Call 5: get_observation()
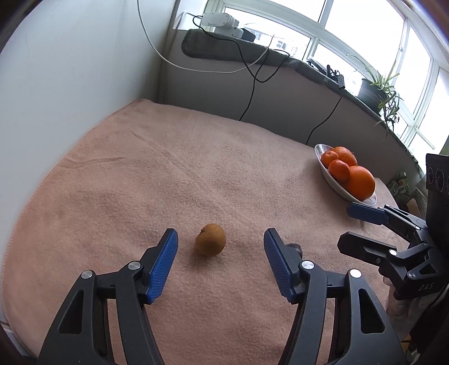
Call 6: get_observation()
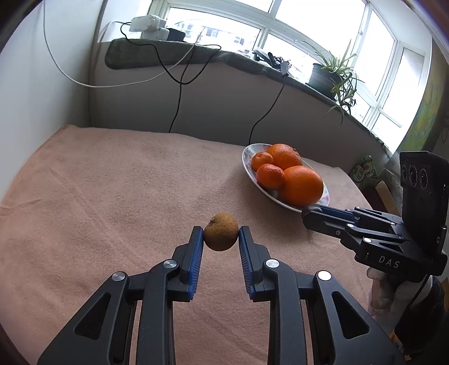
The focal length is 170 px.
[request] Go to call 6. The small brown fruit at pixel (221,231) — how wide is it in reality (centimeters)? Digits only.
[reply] 2.4
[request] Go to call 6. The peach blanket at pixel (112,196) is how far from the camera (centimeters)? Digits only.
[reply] 18.7
